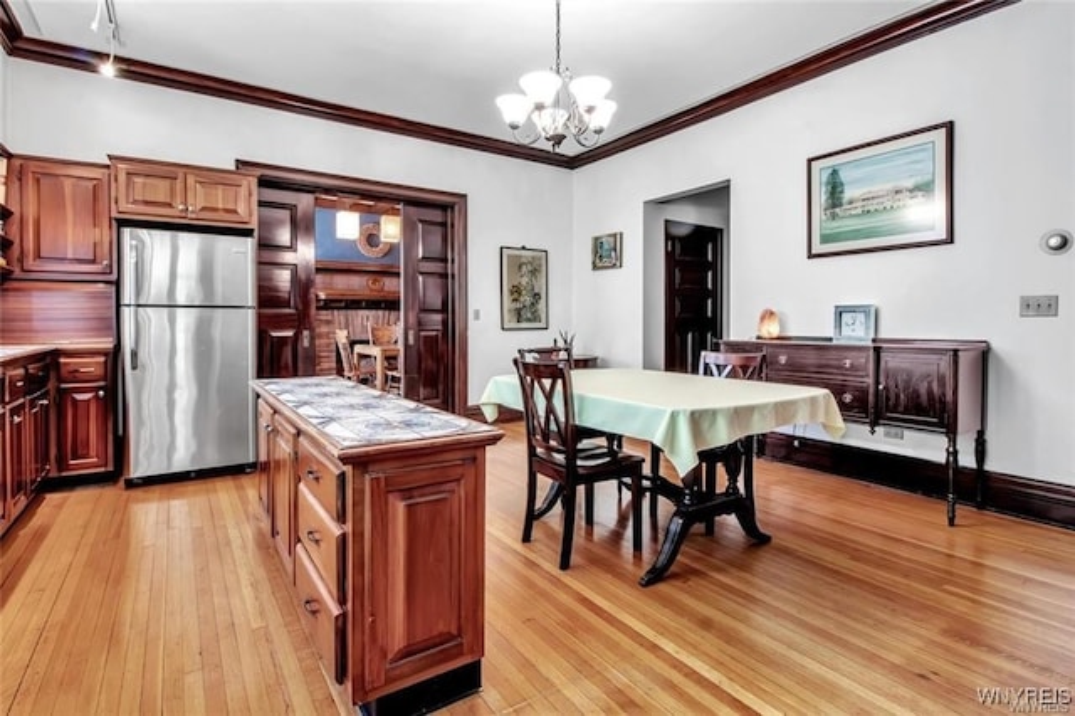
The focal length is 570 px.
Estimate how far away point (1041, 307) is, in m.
3.141
